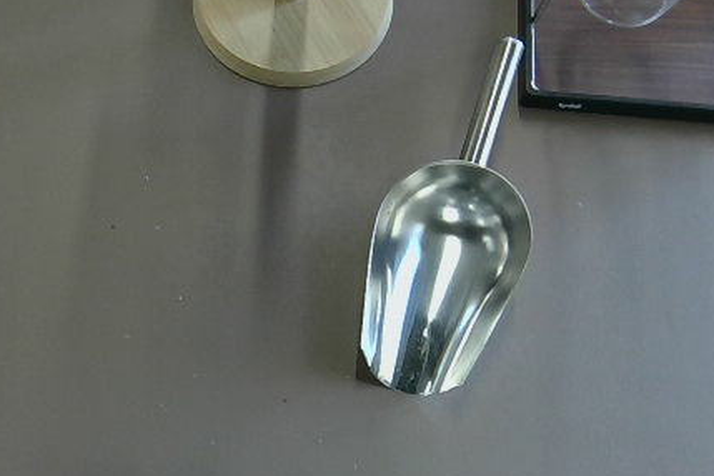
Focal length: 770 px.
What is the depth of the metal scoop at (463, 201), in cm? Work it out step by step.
Real size ≈ 24.8 cm
Edge pixels: (401, 390), (518, 38)
Size in the image = √((518 - 401)² + (390 - 38)²) = 371 px
Distance from the camera = focal length × real size / size in the image = 770 × 24.8 / 371 = 51.5 cm
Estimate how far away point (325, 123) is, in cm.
55.7
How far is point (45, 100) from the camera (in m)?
0.568
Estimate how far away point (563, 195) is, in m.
0.535
